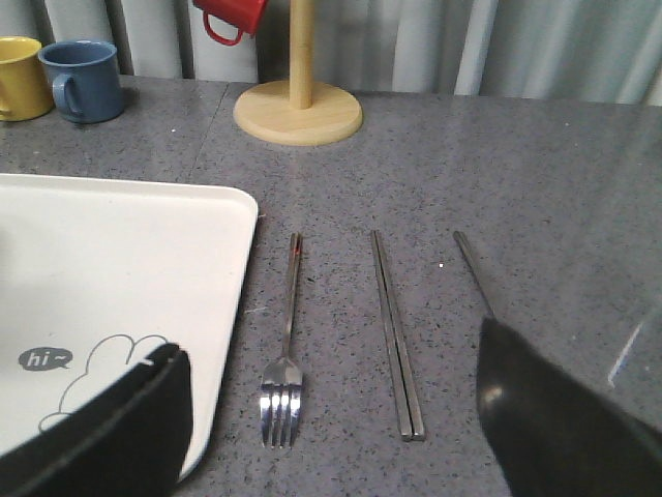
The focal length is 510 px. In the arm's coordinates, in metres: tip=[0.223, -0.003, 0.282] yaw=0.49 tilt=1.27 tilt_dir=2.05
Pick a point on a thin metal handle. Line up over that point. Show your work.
Thin metal handle: pixel (295, 240)
Going straight down, the gripper lands: below the image
Error right in the image ≈ -0.028 m
Error up in the image ≈ 0.255 m
Image right, in the arm's axes = (cos(yaw), sin(yaw)) = (cos(0.49), sin(0.49)) = (0.882, 0.471)
Image up, in the arm's axes = (-sin(yaw), cos(yaw)) = (-0.471, 0.882)
Move = error right · image right + error up · image up = -0.028 · (0.882, 0.471) + 0.255 · (-0.471, 0.882) = (-0.145, 0.212) m
Target = tip + move = (0.223, -0.003) + (-0.145, 0.212) = (0.078, 0.209) m
Distance to move = √((-0.145)² + 0.212²) = 0.257 m
Lined up already (within 0.02 m)? 0.257 ≥ 0.02, so no
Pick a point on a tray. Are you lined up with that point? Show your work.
Tray: pixel (118, 268)
Going straight down, the gripper lands: below the image
Error right in the image ≈ -0.159 m
Error up in the image ≈ 0.215 m
Image right, in the arm's axes = (cos(yaw), sin(yaw)) = (cos(0.49), sin(0.49)) = (0.882, 0.471)
Image up, in the arm's axes = (-sin(yaw), cos(yaw)) = (-0.471, 0.882)
Move = error right · image right + error up · image up = -0.159 · (0.882, 0.471) + 0.215 · (-0.471, 0.882) = (-0.242, 0.115) m
Target = tip + move = (0.223, -0.003) + (-0.242, 0.115) = (-0.019, 0.112) m
Distance to move = √((-0.242)² + 0.115²) = 0.268 m
Lined up (within 0.02 m)? 0.268 ≥ 0.02, so no
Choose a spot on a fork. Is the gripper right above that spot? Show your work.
Fork: pixel (281, 377)
Going straight down, the gripper lands: below the image
Error right in the image ≈ -0.030 m
Error up in the image ≈ 0.118 m
Image right, in the arm's axes = (cos(yaw), sin(yaw)) = (cos(0.49), sin(0.49)) = (0.882, 0.471)
Image up, in the arm's axes = (-sin(yaw), cos(yaw)) = (-0.471, 0.882)
Move = error right · image right + error up · image up = -0.030 · (0.882, 0.471) + 0.118 · (-0.471, 0.882) = (-0.082, 0.090) m
Target = tip + move = (0.223, -0.003) + (-0.082, 0.090) = (0.141, 0.087) m
Distance to move = √((-0.082)² + 0.090²) = 0.122 m
Lined up (within 0.02 m)? 0.122 ≥ 0.02, so no
